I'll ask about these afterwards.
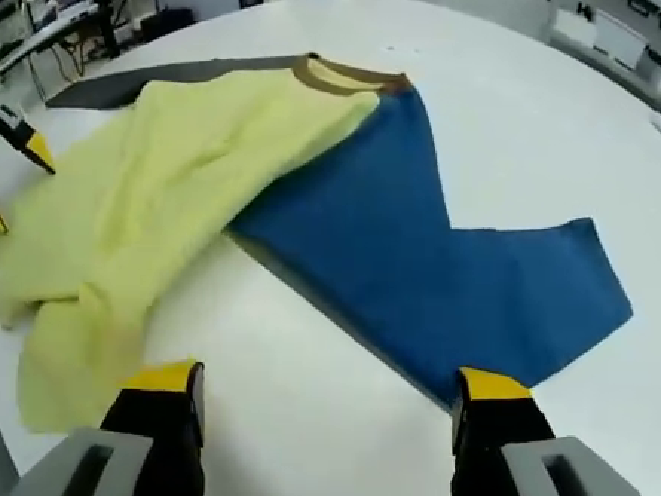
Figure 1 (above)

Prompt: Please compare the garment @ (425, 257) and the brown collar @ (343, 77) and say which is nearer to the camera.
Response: The garment.

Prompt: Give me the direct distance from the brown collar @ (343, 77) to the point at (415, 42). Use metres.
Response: 0.230 metres.

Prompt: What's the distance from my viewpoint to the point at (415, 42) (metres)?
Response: 0.424 metres.

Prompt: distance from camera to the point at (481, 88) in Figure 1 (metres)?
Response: 0.326 metres.

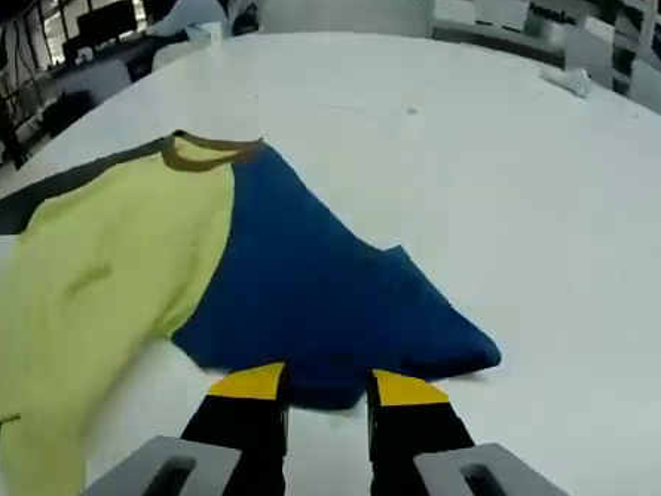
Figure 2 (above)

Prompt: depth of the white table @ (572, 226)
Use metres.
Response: 0.227 metres.

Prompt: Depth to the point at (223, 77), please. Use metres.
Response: 0.531 metres.

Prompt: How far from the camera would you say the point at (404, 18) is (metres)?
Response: 1.907 metres.

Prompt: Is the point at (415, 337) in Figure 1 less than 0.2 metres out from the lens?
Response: Yes.

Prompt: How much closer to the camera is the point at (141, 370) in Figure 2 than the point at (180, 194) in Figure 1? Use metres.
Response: 0.033 metres.

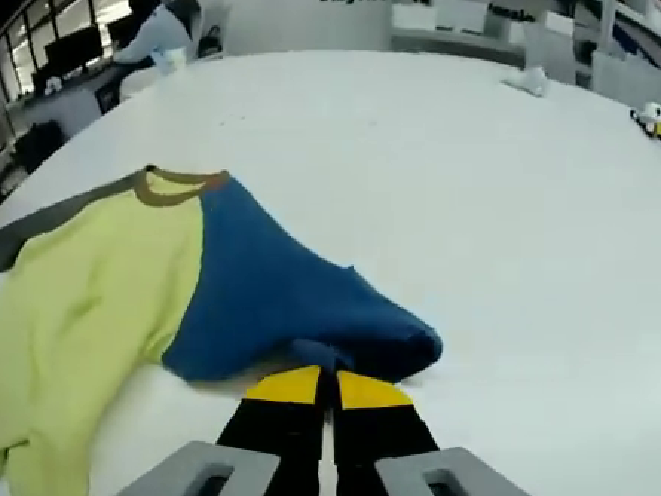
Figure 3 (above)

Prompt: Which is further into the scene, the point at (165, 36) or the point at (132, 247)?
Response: The point at (165, 36).

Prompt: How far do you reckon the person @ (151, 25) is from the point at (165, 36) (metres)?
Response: 0.135 metres.

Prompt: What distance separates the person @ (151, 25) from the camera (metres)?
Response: 1.378 metres.

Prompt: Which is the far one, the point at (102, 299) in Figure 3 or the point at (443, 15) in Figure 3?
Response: The point at (443, 15) in Figure 3.

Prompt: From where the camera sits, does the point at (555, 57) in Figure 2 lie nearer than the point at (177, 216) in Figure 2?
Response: No.

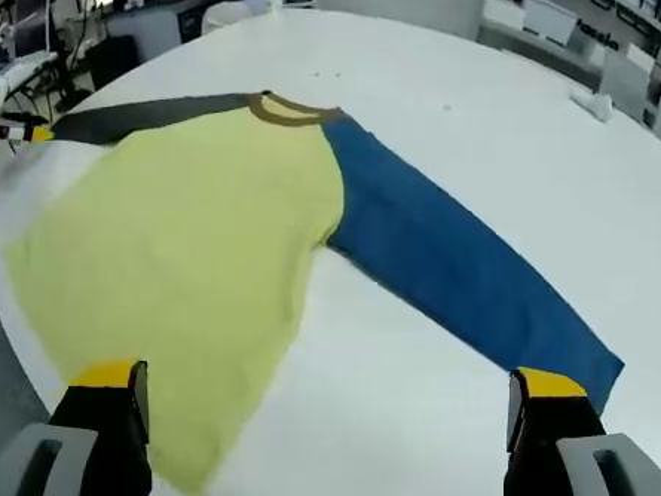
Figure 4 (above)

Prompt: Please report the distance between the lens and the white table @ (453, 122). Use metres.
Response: 0.415 metres.

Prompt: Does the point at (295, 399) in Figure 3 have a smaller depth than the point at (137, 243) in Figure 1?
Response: Yes.

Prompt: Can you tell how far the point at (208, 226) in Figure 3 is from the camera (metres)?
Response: 0.283 metres.

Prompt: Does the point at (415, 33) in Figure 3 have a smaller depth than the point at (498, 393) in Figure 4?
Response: No.

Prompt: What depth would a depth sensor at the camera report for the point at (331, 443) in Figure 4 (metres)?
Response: 0.178 metres.

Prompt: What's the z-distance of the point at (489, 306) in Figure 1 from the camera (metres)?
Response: 0.155 metres.

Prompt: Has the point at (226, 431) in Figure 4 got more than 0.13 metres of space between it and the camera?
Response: Yes.

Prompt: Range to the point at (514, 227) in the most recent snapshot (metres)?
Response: 0.294 metres.

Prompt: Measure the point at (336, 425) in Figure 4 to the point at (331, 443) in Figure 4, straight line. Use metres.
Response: 0.013 metres.

